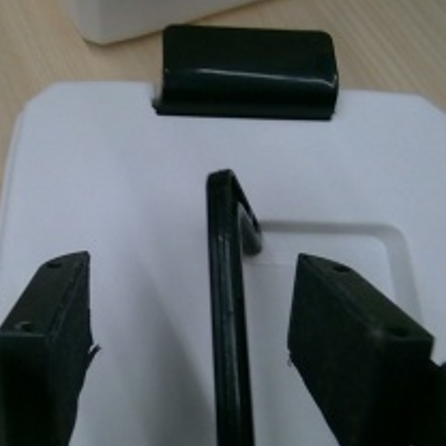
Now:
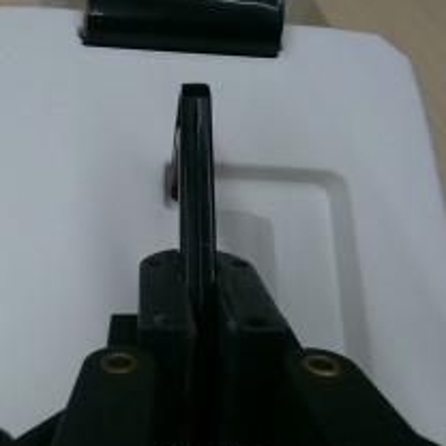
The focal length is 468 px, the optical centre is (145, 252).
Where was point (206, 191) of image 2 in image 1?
moved
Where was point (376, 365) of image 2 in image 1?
out of view
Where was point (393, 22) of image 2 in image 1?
out of view
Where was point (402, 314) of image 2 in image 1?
out of view
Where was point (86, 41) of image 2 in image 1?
moved
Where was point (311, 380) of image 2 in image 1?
on the gripper
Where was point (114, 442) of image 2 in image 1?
on the gripper
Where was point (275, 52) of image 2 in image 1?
moved
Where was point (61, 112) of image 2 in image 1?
out of view
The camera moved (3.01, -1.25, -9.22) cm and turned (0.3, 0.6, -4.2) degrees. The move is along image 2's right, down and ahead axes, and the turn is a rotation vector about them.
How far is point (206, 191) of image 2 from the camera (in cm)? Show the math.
Match in image 1: it moved, so can't triangulate
Depth: about 9.9 cm
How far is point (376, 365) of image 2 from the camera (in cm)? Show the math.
Match in image 1: out of view, so can't triangulate
Depth: about 12.2 cm
